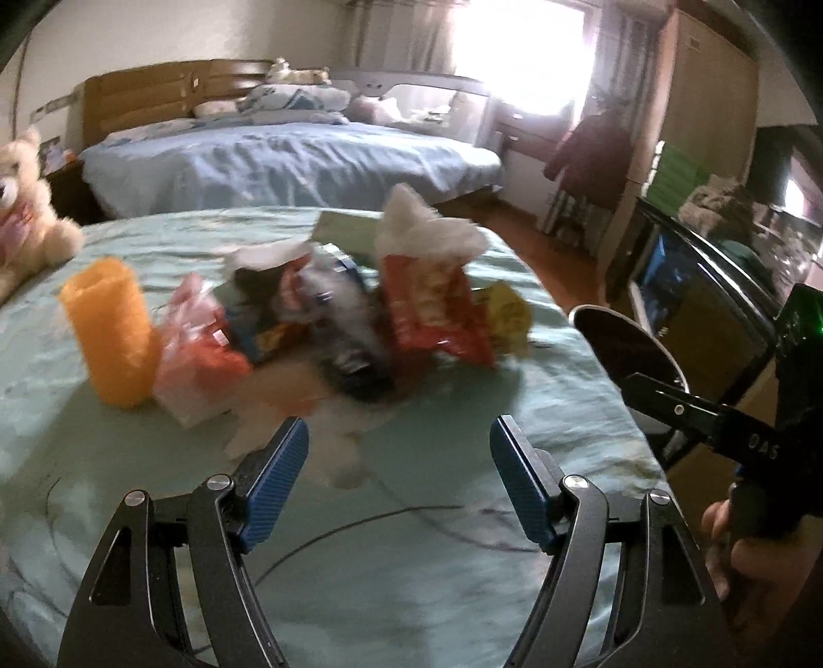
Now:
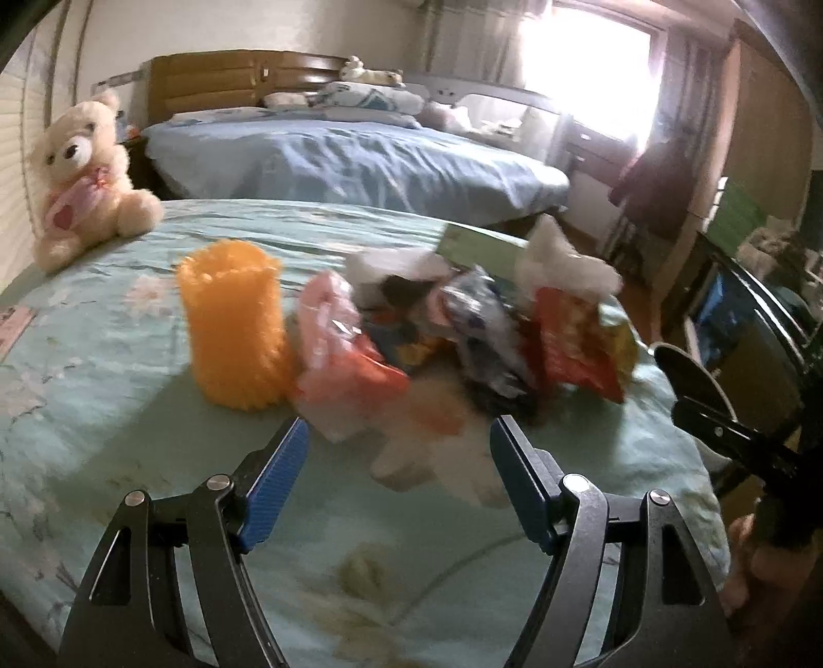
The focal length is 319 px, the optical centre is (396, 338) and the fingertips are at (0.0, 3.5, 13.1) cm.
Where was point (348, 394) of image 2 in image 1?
[192, 382]
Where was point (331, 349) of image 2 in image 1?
[180, 342]
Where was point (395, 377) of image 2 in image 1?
[235, 363]
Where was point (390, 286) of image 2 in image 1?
[242, 278]
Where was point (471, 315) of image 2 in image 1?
[317, 295]
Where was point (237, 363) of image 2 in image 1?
[112, 366]
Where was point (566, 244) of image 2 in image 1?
[423, 209]
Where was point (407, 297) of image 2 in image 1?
[263, 286]
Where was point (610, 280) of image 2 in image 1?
[476, 240]
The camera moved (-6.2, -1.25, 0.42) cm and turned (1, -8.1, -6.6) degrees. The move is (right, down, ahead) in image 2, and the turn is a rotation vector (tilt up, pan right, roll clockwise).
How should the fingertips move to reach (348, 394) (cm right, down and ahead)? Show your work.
Match in image 1: (192, 382)
Lens distortion: too large to triangulate
Estimated depth ≈ 14.3 cm
Right of the camera = (x − centre x) × depth / focal length = (348 − 396) × 14.3 / 319 = -2.2 cm
Down from the camera = (y − centre y) × depth / focal length = (394 − 338) × 14.3 / 319 = 2.5 cm
Offset = (right, down, depth) − fingertips = (-2.2, 2.5, 14.3) − (0.0, 3.5, 13.1) = (-2.2, -1.0, 1.2) cm
Between the fingers? maybe
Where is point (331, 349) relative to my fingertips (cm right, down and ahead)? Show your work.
Match in image 1: (180, 342)
Lens distortion: too large to triangulate
Estimated depth ≈ 15.1 cm
Right of the camera = (x − centre x) × depth / focal length = (331 − 396) × 15.1 / 319 = -3.1 cm
Down from the camera = (y − centre y) × depth / focal length = (349 − 338) × 15.1 / 319 = 0.5 cm
Offset = (right, down, depth) − fingertips = (-3.1, 0.5, 15.1) − (0.0, 3.5, 13.1) = (-3.1, -3.0, 2.0) cm
Between the fingers? no
